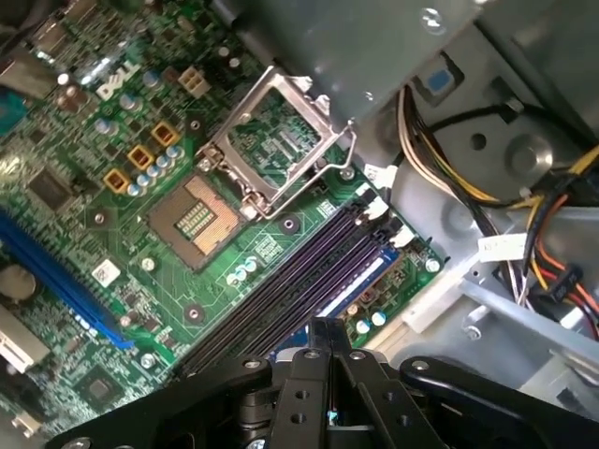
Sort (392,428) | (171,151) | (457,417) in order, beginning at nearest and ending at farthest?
(392,428), (457,417), (171,151)

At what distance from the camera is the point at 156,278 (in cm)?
20.9

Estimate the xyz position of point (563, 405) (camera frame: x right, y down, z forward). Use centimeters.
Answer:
(12.8, 8.6, 17.7)

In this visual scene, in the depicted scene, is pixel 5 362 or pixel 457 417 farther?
pixel 5 362

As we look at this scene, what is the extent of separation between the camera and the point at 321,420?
80mm

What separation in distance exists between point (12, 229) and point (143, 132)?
0.288ft

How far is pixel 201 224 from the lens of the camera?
0.21 metres

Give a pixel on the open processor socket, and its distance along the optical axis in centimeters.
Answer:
(197, 220), 20.7 centimeters

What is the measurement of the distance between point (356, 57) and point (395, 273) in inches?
5.04

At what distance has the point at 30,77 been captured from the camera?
7.29 inches

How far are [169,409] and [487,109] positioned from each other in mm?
220

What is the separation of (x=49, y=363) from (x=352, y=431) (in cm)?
20.6

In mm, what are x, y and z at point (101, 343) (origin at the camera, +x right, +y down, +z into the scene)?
(-115, 66, 212)

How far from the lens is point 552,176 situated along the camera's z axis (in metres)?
0.19

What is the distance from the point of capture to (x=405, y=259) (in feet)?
0.70

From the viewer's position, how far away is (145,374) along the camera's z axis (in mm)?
214

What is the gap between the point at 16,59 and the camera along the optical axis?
0.17 m
